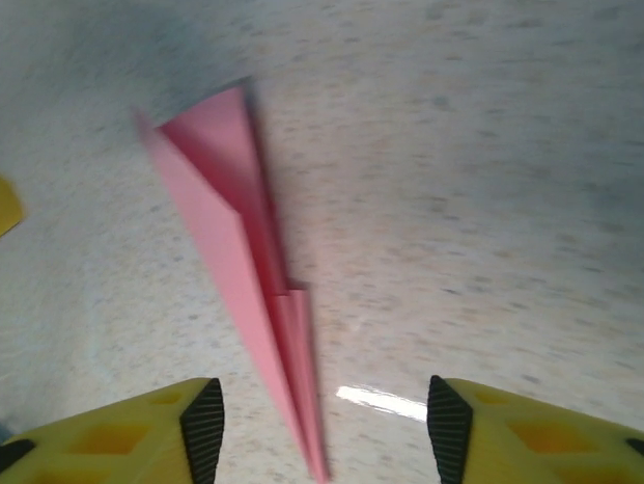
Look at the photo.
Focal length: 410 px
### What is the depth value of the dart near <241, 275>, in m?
Around 0.200m.

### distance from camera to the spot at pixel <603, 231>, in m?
Around 0.120m.

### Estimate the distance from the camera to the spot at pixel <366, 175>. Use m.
Around 0.166m.

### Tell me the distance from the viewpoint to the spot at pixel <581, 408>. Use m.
Around 0.126m.

